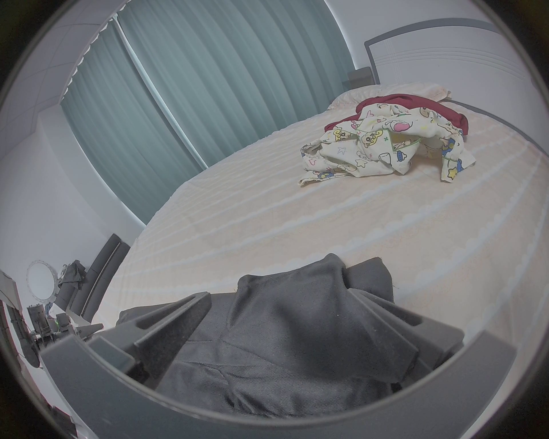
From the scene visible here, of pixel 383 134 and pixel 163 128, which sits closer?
pixel 383 134

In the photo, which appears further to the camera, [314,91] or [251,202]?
[314,91]

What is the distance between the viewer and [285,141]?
2.259 ft

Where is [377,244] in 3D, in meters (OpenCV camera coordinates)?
(0.130, 0.032, 0.163)

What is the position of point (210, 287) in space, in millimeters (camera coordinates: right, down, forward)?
(-112, 119, 234)

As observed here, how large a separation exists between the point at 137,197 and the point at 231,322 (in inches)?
94.98

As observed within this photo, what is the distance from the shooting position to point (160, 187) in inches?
62.67

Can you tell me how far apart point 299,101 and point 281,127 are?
0.30 meters

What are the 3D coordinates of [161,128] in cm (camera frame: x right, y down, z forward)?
(-116.8, -94.7, 115.8)

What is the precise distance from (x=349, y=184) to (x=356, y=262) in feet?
0.53

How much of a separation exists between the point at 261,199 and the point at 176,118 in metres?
1.54

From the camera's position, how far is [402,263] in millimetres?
133

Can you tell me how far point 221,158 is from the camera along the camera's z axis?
1.45 metres

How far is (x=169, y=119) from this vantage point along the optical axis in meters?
1.12

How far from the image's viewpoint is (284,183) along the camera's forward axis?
37.5cm

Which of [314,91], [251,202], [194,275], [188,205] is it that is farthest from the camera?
[314,91]

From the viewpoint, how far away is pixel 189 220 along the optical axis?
1.640ft

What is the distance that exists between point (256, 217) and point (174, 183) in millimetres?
1783

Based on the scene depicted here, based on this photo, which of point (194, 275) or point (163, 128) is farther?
point (163, 128)

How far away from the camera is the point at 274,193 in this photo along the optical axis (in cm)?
35.9

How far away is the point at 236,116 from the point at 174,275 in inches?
56.18

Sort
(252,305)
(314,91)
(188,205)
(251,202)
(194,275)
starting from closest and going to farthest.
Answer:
(252,305)
(194,275)
(251,202)
(188,205)
(314,91)

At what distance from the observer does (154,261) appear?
408 millimetres
